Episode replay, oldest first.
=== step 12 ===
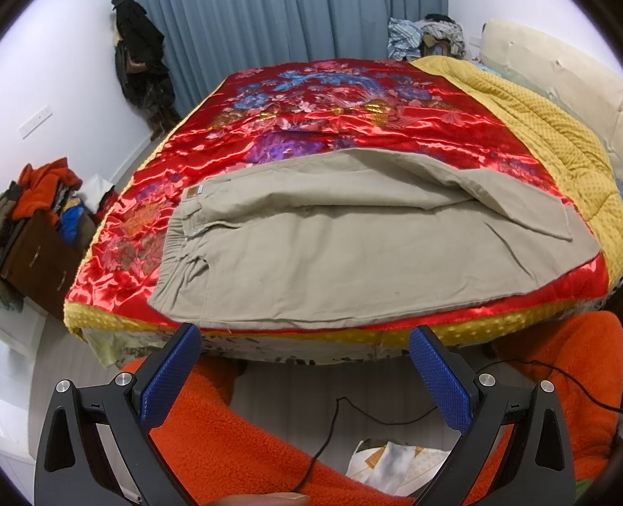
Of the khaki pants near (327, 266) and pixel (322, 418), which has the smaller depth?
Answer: The khaki pants near (327, 266).
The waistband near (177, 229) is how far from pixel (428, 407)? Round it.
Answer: 32 inches.
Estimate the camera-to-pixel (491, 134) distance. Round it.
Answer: 23 inches.
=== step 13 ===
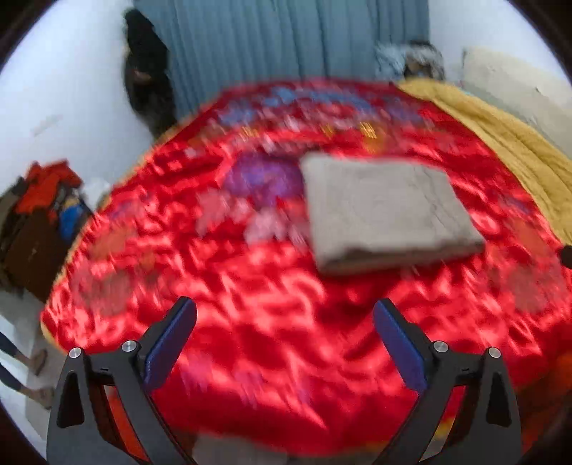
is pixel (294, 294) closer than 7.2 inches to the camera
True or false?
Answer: False.
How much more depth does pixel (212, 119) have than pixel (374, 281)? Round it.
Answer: 22 inches.
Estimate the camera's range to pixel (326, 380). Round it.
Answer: 7 inches.
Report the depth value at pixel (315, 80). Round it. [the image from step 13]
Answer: 49 inches.
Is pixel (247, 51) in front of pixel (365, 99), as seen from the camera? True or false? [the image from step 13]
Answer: False.
